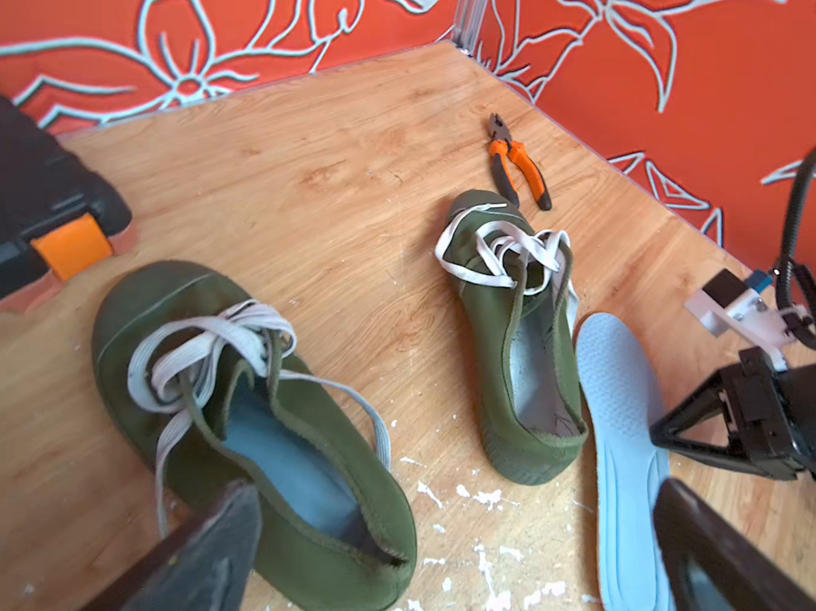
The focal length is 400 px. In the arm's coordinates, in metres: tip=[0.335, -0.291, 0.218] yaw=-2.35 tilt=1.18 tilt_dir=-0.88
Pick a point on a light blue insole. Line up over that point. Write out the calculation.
Light blue insole: pixel (625, 453)
Where the gripper would land: (387, 570)
Offset right in the image ~ 0.187 m
Offset up in the image ~ 0.082 m
Image right, in the arm's axes = (cos(yaw), sin(yaw)) = (cos(-2.35), sin(-2.35)) = (-0.703, -0.711)
Image up, in the arm's axes = (-sin(yaw), cos(yaw)) = (0.711, -0.703)
Move = offset right * image right + offset up * image up = 0.187 * (-0.703, -0.711) + 0.082 * (0.711, -0.703) = (-0.073, -0.191) m
New position = tip + move = (0.335, -0.291) + (-0.073, -0.191) = (0.262, -0.482) m
Distance to move = sqrt((-0.073)**2 + (-0.191)**2) = 0.204 m
Already lined up (within 0.02 m)? 0.204 >= 0.02, so no
